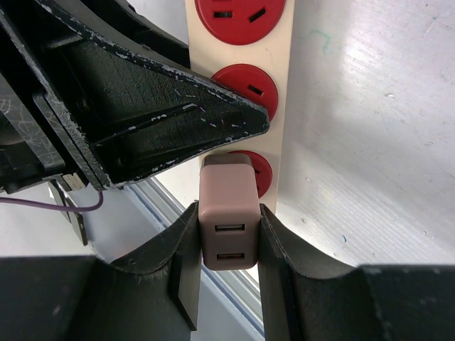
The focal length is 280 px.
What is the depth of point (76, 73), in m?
0.111
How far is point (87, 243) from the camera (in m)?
0.840
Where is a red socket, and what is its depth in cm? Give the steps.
Position in the image: (237, 21)
Edge pixels: (202, 22), (276, 22)
Size in the image = 276 − 202 = 74 px
Real size ≈ 3.1 cm
Depth = focal length × real size / size in the image = 280 × 3.1 / 74 = 11.7 cm
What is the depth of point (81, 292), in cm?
3.2
